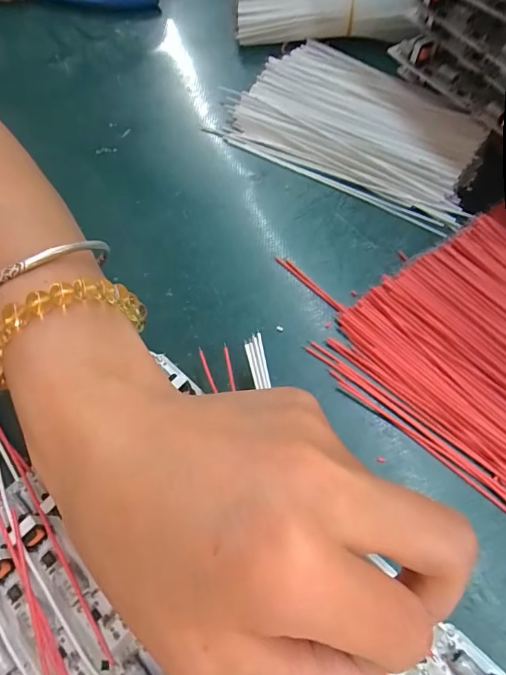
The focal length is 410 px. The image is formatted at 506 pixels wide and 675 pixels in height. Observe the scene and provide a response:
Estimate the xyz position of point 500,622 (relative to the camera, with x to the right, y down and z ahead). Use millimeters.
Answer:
(85, 98, 139)

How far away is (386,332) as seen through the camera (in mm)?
185

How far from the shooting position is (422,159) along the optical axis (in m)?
0.22

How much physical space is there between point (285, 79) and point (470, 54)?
104 millimetres

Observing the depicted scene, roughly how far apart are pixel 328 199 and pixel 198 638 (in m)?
0.21

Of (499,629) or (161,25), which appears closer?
(499,629)

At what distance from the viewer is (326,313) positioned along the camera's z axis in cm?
19.4

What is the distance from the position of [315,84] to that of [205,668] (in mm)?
283

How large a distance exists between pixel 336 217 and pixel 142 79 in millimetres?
177

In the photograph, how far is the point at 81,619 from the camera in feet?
0.47

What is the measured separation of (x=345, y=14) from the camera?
0.857 ft

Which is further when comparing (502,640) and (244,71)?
(244,71)

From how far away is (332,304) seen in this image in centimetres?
19.5

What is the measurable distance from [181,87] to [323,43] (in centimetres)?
10.2

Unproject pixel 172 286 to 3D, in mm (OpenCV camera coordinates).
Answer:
(-41, -26, 209)

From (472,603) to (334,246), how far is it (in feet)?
0.53

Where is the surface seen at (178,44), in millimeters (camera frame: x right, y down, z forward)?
(-55, -217, 301)

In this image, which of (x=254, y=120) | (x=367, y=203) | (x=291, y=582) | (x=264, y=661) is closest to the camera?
(x=291, y=582)

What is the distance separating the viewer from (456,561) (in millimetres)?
102

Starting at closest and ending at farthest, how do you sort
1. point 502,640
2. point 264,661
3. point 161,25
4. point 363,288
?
point 264,661 < point 502,640 < point 363,288 < point 161,25

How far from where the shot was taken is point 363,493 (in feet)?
0.33

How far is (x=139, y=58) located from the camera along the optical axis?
29.3 centimetres

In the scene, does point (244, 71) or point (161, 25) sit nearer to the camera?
point (244, 71)
